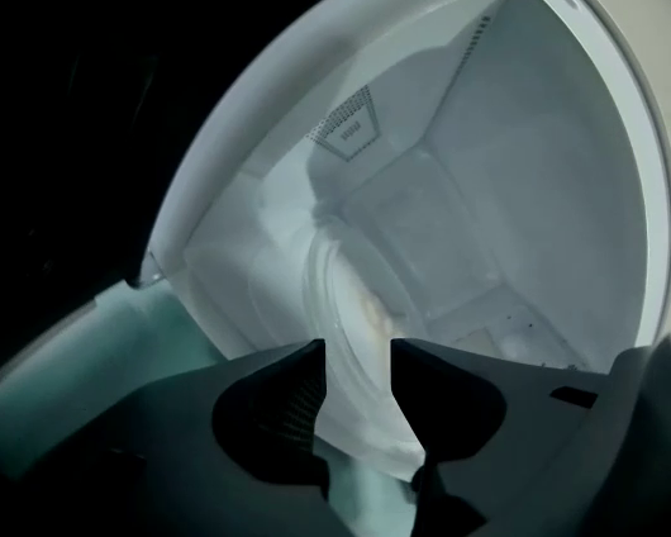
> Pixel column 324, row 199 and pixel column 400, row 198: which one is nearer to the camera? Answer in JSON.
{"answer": "pixel column 324, row 199"}
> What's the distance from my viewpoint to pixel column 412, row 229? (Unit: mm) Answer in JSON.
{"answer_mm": 295}
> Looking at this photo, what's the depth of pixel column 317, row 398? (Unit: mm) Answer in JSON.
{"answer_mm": 89}
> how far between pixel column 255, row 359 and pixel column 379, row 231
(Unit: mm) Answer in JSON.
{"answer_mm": 279}
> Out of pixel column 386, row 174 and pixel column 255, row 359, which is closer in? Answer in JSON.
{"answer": "pixel column 255, row 359"}
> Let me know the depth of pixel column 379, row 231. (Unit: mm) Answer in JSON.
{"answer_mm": 311}
